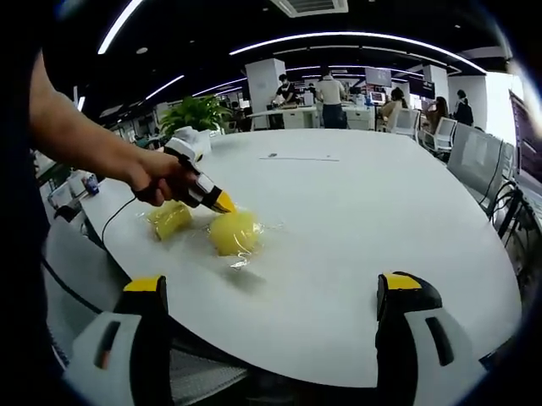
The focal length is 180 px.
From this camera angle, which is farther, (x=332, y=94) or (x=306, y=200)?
(x=332, y=94)

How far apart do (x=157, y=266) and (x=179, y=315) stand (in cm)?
11.9

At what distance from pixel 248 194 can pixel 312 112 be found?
128.25 inches

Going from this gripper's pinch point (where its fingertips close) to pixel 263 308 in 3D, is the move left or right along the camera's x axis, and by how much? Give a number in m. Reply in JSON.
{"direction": "left", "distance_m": 0.022}

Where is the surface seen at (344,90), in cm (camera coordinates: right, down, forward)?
(109.3, -166.7, 217.8)

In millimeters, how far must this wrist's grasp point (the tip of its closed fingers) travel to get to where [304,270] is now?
114

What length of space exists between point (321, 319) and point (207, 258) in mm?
196

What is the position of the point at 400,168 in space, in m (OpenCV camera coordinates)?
(0.403, -0.097, 0.447)

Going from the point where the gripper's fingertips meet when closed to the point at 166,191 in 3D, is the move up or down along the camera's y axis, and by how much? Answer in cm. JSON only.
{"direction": "up", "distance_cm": 7.0}

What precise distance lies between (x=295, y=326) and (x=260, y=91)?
6.048m

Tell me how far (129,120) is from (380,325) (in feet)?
24.148

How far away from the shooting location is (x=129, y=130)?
4.508 meters

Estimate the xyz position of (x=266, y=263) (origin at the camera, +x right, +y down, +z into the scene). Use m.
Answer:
(-0.009, 0.093, 0.248)

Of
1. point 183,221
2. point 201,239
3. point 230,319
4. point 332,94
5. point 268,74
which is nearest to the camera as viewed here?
point 230,319

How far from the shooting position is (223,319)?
176 mm

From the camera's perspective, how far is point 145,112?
4820mm

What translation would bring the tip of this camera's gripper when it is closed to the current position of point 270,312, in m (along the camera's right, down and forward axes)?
(-0.013, 0.078, 0.053)

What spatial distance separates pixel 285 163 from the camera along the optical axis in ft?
1.893

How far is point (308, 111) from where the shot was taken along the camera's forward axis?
2.888 meters

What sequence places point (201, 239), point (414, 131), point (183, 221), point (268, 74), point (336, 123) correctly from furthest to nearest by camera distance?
point (268, 74), point (336, 123), point (414, 131), point (183, 221), point (201, 239)

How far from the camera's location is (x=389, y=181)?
39.3 centimetres

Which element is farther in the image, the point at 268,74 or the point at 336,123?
the point at 268,74

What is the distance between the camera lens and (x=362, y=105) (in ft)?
13.493

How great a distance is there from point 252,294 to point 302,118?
126.40 inches

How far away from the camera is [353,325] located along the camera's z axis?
14.6 centimetres

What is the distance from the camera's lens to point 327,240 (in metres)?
0.267
